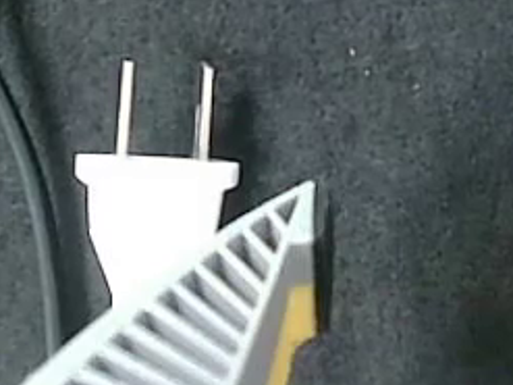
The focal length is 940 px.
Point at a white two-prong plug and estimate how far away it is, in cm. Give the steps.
Pixel: (152, 204)
Endpoints: (89, 190), (211, 158)
Size in pixels = √((211 − 89)² + (190 − 158)²) = 126 px
Physical size ≈ 1.9 cm
Depth = focal length × physical size ÷ size in pixels = 940 × 1.9 ÷ 126 = 14.2 cm
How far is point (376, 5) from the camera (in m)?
0.156
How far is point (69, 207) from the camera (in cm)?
16.1
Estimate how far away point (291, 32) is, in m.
0.158
